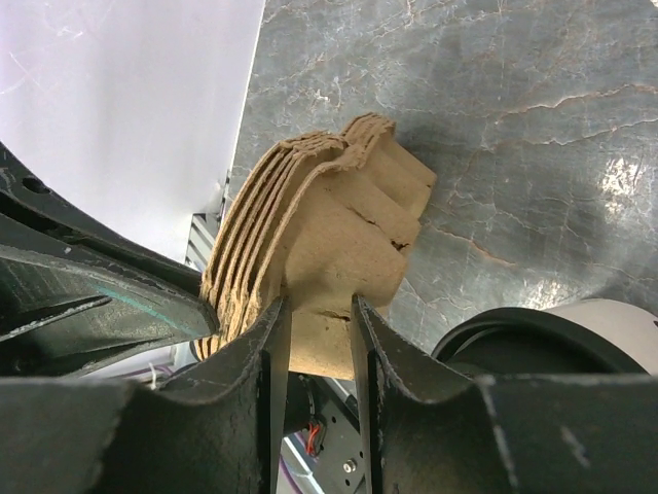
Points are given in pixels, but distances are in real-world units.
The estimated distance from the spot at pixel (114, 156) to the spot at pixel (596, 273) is 0.505 metres.
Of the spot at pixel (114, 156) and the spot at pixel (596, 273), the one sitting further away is the spot at pixel (114, 156).
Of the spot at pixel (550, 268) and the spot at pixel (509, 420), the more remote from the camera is the spot at pixel (550, 268).
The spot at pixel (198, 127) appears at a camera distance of 0.529 metres.
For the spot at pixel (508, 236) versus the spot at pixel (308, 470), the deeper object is the spot at pixel (308, 470).
